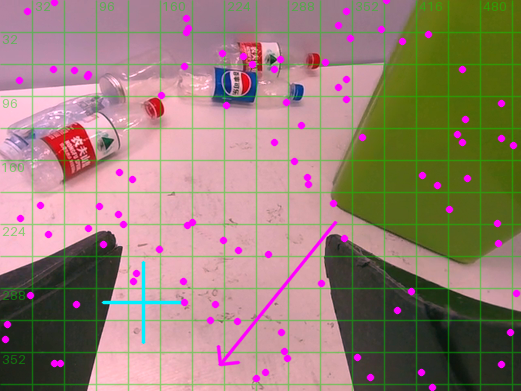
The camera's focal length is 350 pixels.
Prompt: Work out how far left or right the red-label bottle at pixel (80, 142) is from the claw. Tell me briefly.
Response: 20 centimeters to the left, approximately.

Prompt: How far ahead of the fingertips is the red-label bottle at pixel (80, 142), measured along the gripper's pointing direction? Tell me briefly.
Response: Estimated 28 centimeters.

